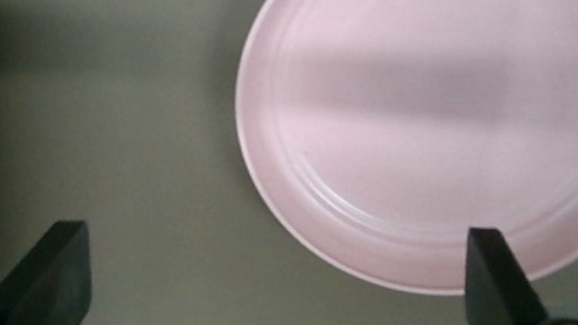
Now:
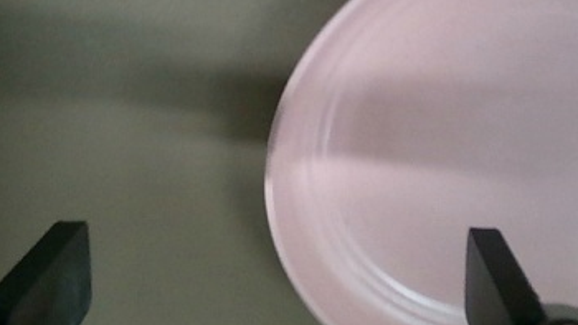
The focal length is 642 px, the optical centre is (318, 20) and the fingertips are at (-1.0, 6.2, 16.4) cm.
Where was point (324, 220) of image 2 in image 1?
[289, 155]
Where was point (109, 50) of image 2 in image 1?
[119, 28]
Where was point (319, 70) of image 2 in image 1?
[270, 35]
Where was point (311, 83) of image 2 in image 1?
[265, 46]
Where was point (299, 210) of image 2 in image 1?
[267, 147]
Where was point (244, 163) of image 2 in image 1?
[224, 116]
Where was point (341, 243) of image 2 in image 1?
[303, 172]
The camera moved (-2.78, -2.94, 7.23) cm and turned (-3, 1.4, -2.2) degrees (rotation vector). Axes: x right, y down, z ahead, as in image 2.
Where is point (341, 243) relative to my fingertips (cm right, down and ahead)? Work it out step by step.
Match in image 1: (303, 172)
Lens distortion: small
Without the rotation = (303, 172) rotated by (3, -1.4, 2.2) degrees = (282, 136)
Shift in y = 136 − 243 = -107 px
Pixels from centre = 136 − 20 = 116 px
Depth = (focal length × move down − pixels from centre × move ahead) ÷ shift = (642 × (-2.94) − 116 × 7.23) ÷ (-107) = (-1887.48 − 838.68) ÷ (-107) = -2726.16 ÷ (-107) = 25.5 cm
Right of the camera = (x − centre x) × depth ÷ focal length = (341 − 318) × 25.5 ÷ 642 = 0.9 cm
Down from the camera = (y − centre y) × depth ÷ focal length = (243 − 20) × 25.5 ÷ 642 = 8.9 cm
Offset = (right, down, depth) − fingertips = (0.9, 8.9, 25.5) − (-1.0, 6.2, 16.4) = (1.9, 2.7, 9.1) cm
Between the fingers? no
